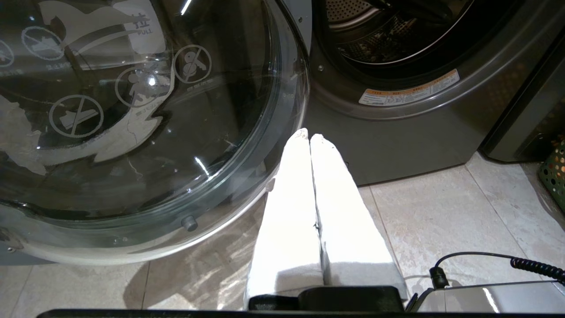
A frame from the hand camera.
Seen from the camera, the spot at pixel column 315, row 17 lies further off than the spot at pixel column 205, row 40 by about 14 cm.
Seen from the camera, the open door at column 133, row 110 lies at a depth of 36 cm.
From the open door at column 133, row 110 to the spot at pixel column 205, row 247 it is 55 cm.
Looking through the camera, the spot at pixel column 499, row 35 is about 61 cm away.
The vector from the spot at pixel column 205, row 40 to the spot at pixel column 528, row 197 has a length of 100 cm.
